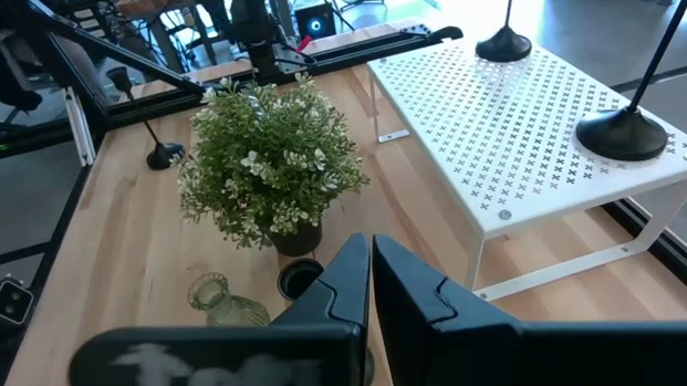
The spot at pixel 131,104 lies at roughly 31 inches from the camera.
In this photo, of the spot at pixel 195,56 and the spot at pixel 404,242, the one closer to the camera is the spot at pixel 404,242.
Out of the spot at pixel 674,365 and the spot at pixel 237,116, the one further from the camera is the spot at pixel 237,116.
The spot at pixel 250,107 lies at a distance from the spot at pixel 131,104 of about 23 inches.
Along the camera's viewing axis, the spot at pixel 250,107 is 13 inches out.
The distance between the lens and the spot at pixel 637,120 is 12 inches.
